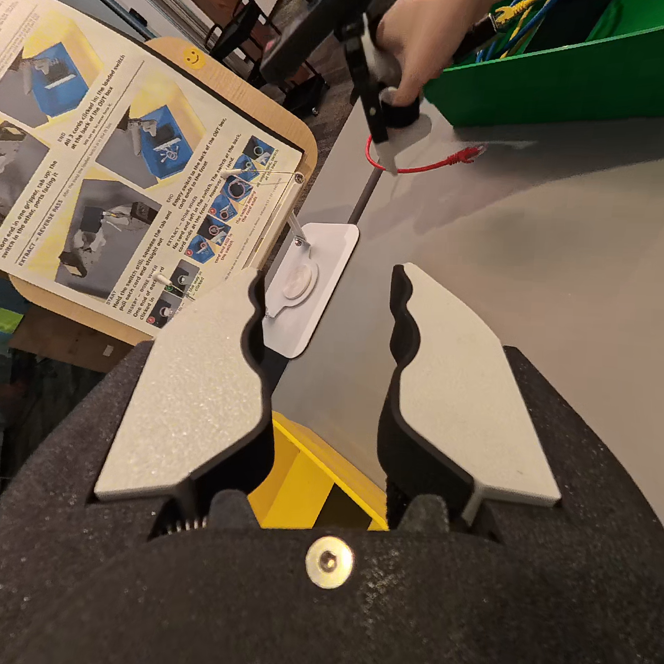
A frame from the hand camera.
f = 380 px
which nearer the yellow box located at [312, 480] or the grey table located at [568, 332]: grey table
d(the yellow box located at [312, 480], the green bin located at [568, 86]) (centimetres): 48.4
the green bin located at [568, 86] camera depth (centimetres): 33.6
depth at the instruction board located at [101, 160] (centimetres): 40.0
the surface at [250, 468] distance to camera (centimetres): 7.4
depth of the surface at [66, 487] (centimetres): 6.4
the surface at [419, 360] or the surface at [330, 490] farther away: surface at [330, 490]
